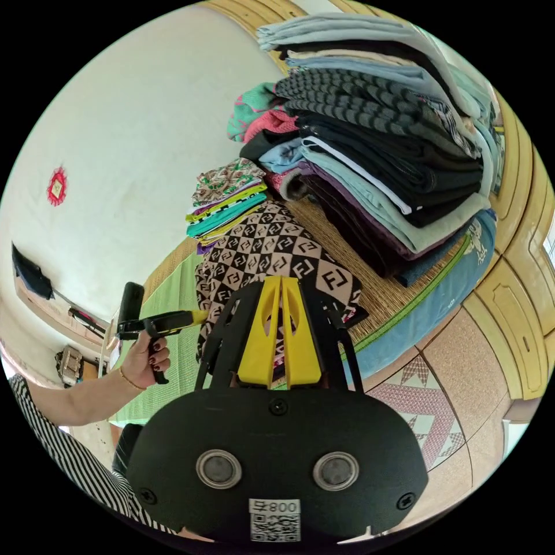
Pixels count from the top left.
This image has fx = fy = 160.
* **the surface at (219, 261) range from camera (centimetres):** 41.4
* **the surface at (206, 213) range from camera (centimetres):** 54.8
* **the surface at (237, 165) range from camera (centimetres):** 61.2
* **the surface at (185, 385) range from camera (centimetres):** 42.3
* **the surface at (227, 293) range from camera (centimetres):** 36.0
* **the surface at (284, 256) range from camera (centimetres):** 29.7
